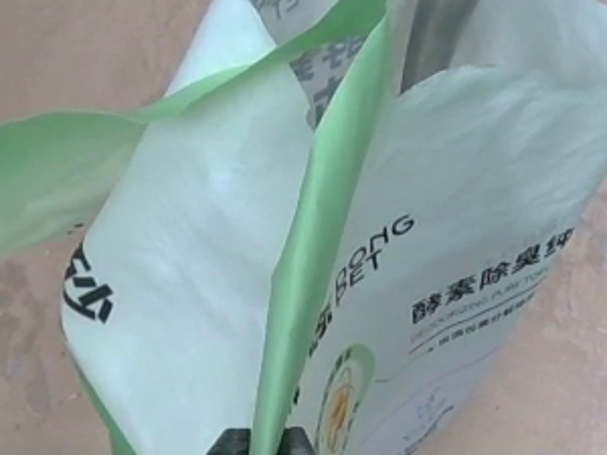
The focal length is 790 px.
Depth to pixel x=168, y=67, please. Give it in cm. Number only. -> 49.8
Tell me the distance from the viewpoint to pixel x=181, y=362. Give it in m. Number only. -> 0.191
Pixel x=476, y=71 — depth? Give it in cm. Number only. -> 20.3
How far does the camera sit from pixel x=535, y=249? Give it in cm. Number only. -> 26.3
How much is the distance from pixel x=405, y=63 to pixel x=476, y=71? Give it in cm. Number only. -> 5.6
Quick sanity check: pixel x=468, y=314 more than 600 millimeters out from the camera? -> No.
